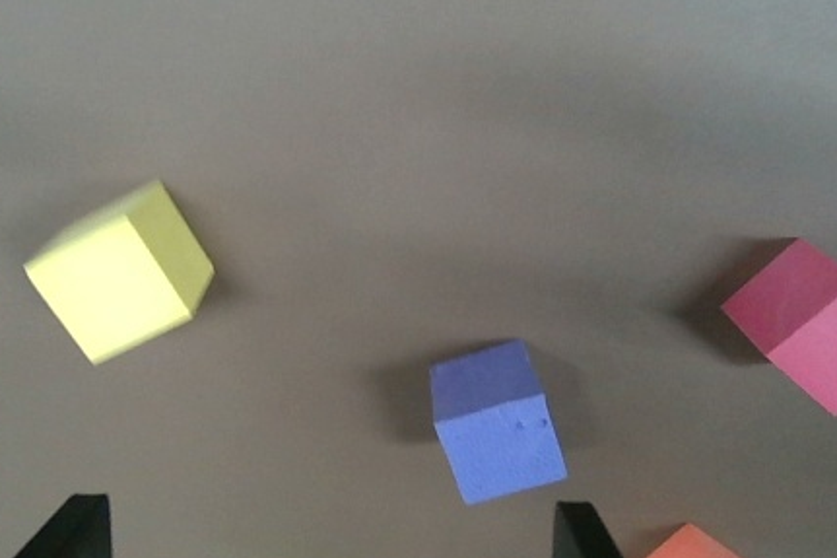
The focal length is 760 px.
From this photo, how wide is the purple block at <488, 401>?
~6.0 centimetres.
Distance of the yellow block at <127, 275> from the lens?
~37.7 centimetres.
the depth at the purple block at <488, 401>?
~41.1 centimetres.
